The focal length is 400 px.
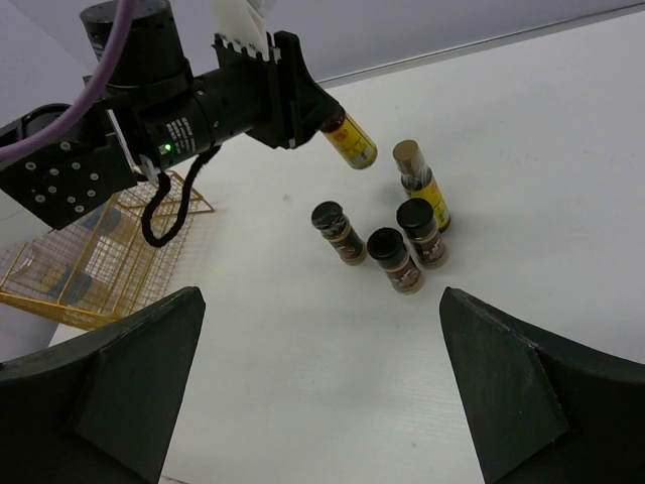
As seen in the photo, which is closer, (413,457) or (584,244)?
(413,457)

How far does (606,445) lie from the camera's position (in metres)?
0.06

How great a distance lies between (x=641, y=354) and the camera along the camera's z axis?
37.1 cm

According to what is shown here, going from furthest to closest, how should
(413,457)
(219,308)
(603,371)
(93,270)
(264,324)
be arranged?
(93,270), (219,308), (264,324), (413,457), (603,371)

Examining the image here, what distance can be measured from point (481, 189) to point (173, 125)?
403 millimetres

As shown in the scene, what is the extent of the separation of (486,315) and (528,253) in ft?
1.33

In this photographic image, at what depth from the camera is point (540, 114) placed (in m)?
0.55

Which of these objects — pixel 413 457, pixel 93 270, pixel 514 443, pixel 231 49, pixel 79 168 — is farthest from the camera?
pixel 93 270

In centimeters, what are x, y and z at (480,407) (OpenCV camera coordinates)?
(4.5, 4.7, 11.0)

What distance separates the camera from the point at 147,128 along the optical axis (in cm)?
27.8

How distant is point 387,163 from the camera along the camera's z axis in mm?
622

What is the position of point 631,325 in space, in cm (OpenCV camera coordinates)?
(30.7, 8.3, 38.5)

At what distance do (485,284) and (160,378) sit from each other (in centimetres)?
42.8

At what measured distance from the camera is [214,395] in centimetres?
55.0

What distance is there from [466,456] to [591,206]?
313mm

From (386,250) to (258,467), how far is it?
303 millimetres

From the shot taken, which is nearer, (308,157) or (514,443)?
(514,443)

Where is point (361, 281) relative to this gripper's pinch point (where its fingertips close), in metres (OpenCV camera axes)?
(0.058, 0.035, 0.390)

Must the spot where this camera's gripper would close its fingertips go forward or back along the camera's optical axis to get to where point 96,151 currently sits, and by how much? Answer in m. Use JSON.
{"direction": "forward", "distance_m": 0.114}

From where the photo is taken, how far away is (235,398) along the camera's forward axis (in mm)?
534

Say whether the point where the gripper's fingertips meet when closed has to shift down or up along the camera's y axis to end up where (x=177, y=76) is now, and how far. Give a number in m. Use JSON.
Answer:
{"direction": "up", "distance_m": 0.135}

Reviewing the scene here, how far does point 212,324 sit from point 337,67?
0.56 m

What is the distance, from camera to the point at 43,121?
27.3 centimetres

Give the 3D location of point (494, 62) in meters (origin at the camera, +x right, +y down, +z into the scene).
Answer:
(0.282, -0.287, 0.632)

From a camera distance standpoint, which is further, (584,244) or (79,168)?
(584,244)

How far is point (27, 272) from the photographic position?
597 mm

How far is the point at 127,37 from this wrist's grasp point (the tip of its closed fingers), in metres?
0.21
